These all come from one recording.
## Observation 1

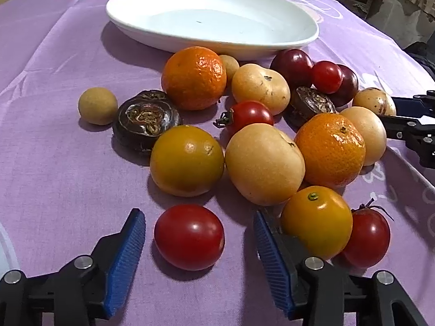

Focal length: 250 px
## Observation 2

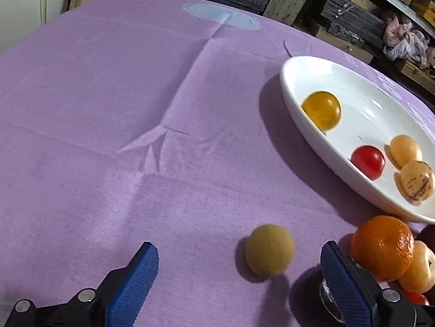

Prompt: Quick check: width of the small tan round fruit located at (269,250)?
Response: 3 cm.

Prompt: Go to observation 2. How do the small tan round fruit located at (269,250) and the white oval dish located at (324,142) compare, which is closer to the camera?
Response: The small tan round fruit.

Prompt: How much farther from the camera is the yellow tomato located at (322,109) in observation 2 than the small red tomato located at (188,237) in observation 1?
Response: 11 cm.

